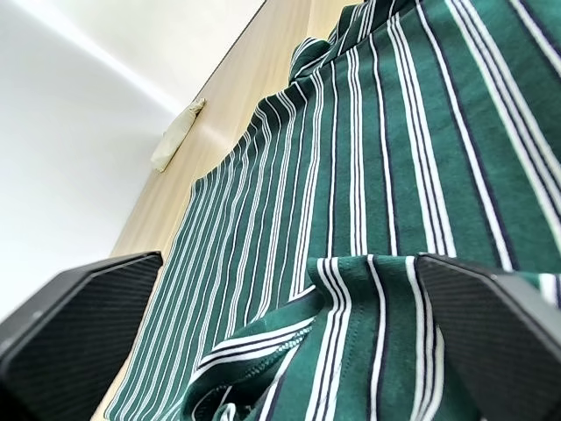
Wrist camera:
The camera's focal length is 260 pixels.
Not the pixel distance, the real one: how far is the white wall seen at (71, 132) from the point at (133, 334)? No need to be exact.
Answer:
approx. 88 centimeters
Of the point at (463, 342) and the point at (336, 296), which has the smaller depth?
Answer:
the point at (463, 342)
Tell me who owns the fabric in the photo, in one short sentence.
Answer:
I can't tell from the photo who owns the fabric.
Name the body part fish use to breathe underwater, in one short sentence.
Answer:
Fish breathe underwater using their gills.
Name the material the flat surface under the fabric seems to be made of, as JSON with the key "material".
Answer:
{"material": "wood or wood-look laminate"}
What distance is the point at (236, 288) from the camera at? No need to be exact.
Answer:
approx. 22 centimeters
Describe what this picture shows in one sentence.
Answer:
A green cloth with white and dark stripes is spread over a light wood-toned surface beside a pale wall, with dark gripper fingers at the lower edges and a small cream-colored object near the wall.
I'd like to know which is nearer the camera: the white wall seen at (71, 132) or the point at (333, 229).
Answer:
the point at (333, 229)
